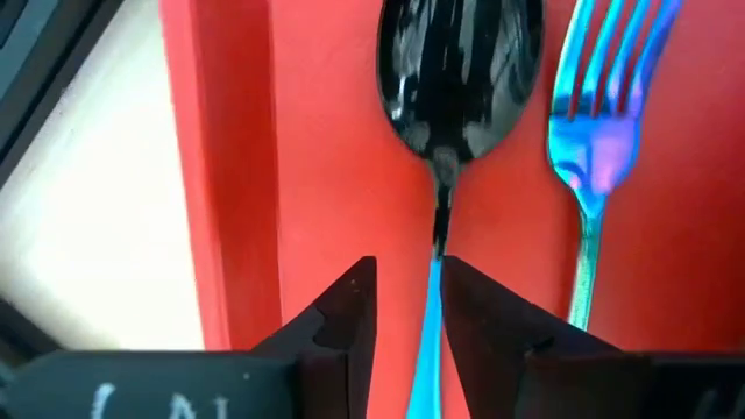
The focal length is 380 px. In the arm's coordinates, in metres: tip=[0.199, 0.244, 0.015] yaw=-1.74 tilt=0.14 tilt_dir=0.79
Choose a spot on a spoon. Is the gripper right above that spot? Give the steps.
Spoon: pixel (459, 45)
Where the gripper would land: (412, 258)
Gap right in the picture ≈ 0.011 m
Gap up in the picture ≈ 0.064 m
Picture right, in the arm's axes = (cos(yaw), sin(yaw)) = (cos(-1.74), sin(-1.74)) = (-0.168, -0.986)
Picture up, in the arm's axes = (-sin(yaw), cos(yaw)) = (0.986, -0.168)
Move = gap right * picture right + gap up * picture up = 0.011 * (-0.168, -0.986) + 0.064 * (0.986, -0.168) = (0.061, -0.022) m
Goal = tip + move = (0.199, 0.244) + (0.061, -0.022) = (0.260, 0.222) m
Length of the move = sqrt(0.061^2 + (-0.022)^2) = 0.065 m
Lined up (within 0.02 m)? 0.065 >= 0.02, so no
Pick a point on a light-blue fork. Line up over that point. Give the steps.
Light-blue fork: pixel (594, 137)
Where the gripper would land: (412, 258)
Gap right in the picture ≈ 0.050 m
Gap up in the picture ≈ 0.040 m
Picture right, in the arm's axes = (cos(yaw), sin(yaw)) = (cos(-1.74), sin(-1.74)) = (-0.168, -0.986)
Picture up, in the arm's axes = (-sin(yaw), cos(yaw)) = (0.986, -0.168)
Move = gap right * picture right + gap up * picture up = 0.050 * (-0.168, -0.986) + 0.040 * (0.986, -0.168) = (0.031, -0.056) m
Goal = tip + move = (0.199, 0.244) + (0.031, -0.056) = (0.230, 0.188) m
Length of the move = sqrt(0.031^2 + (-0.056)^2) = 0.064 m
Lined up already (within 0.02 m)? 0.064 >= 0.02, so no
